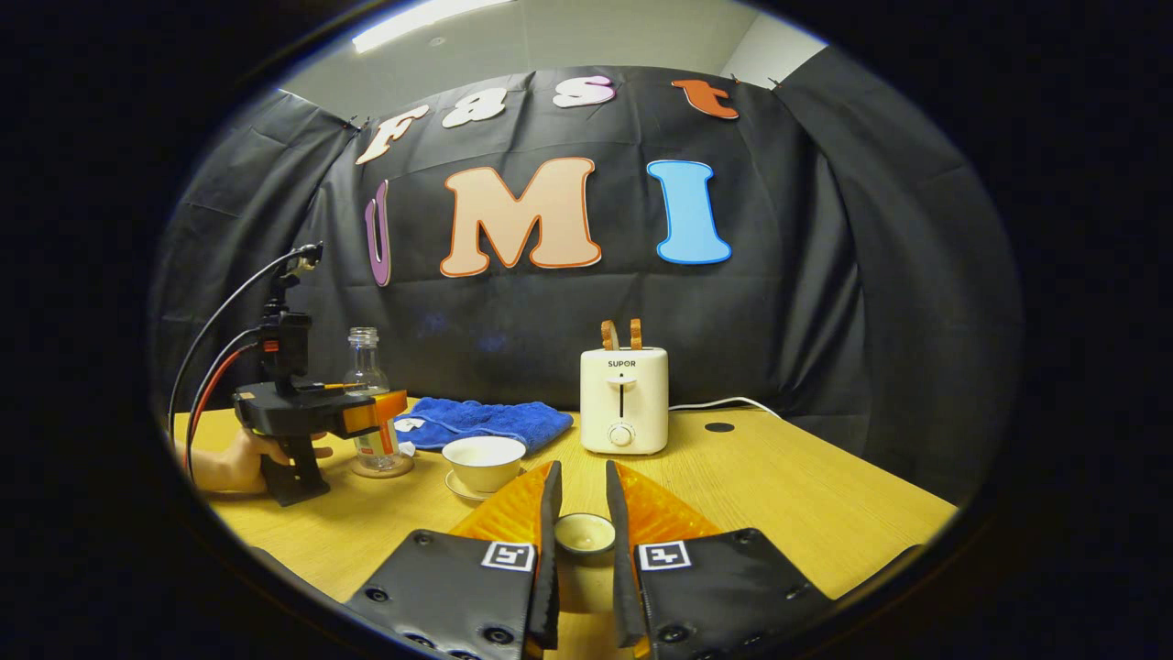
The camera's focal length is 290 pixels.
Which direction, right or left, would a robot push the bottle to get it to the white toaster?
right

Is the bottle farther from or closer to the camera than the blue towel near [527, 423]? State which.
closer

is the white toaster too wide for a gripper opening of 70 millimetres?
yes

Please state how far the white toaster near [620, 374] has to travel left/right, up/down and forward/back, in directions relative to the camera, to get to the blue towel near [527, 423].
left: 140 millimetres, down: 97 millimetres, forward: 51 millimetres

